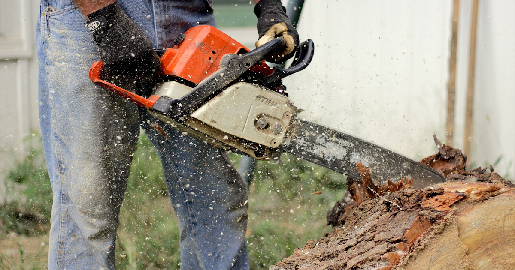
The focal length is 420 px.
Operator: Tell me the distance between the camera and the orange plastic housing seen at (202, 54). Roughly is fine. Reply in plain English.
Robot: About 94 cm.
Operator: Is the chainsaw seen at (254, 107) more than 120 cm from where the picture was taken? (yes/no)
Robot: No
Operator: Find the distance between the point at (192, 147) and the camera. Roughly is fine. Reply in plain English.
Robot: 108 cm or so.
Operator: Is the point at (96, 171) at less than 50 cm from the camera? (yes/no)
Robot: No
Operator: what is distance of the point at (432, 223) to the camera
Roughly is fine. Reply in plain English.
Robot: 70 cm or so.
